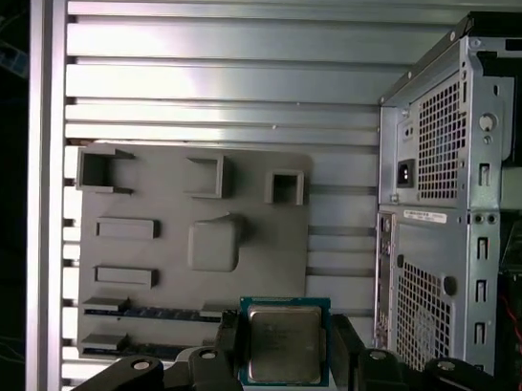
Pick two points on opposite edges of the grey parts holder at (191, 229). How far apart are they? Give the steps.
Actual span ≈ 21.7 cm
Opposite edges: (82, 249), (306, 257)
Span in the image = √((306 − 82)² + (257 − 249)²) = 224 px
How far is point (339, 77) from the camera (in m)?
0.363
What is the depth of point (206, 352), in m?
0.114
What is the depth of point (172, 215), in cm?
36.3
